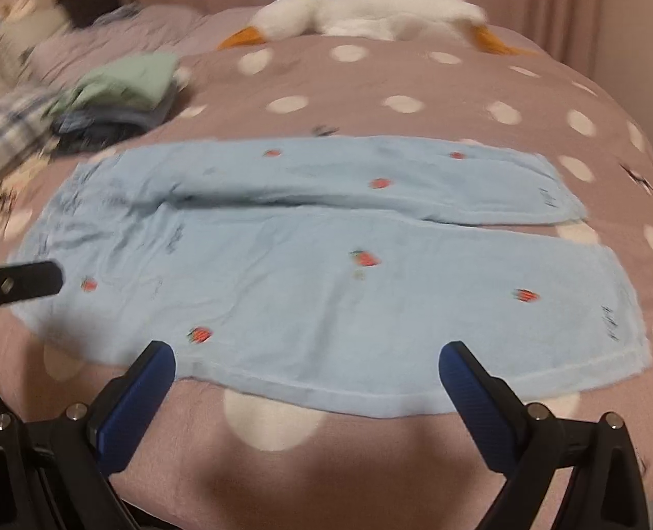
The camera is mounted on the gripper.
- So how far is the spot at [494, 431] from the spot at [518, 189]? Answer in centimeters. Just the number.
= 33.1
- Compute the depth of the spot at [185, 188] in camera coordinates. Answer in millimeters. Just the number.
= 293
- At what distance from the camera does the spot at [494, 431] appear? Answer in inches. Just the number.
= 2.7
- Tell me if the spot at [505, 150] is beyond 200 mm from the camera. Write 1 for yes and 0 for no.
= 1
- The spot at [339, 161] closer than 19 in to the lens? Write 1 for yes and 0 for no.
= 1
